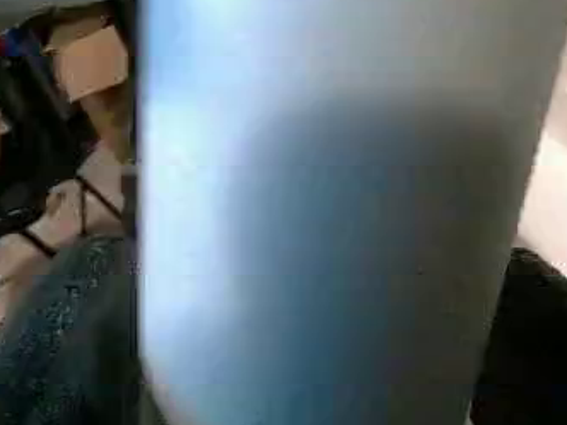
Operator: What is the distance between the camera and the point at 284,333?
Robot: Around 61 mm.
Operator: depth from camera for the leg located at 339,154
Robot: Around 55 mm.
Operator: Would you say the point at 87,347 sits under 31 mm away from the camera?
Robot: No.
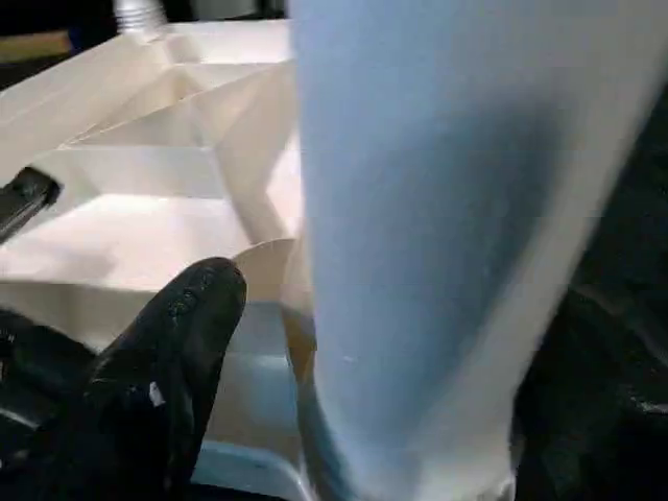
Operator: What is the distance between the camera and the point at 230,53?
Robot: Around 422 mm.
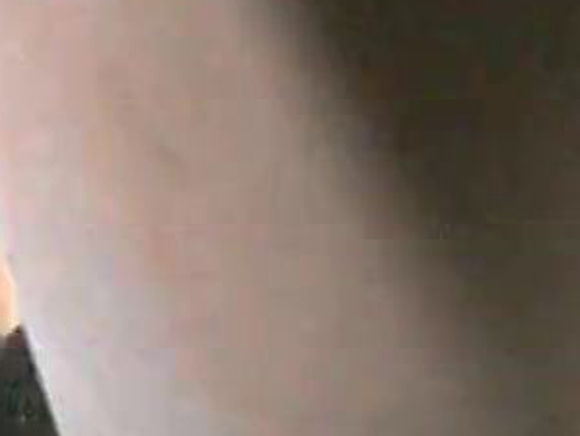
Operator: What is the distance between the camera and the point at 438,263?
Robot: Around 45 mm.
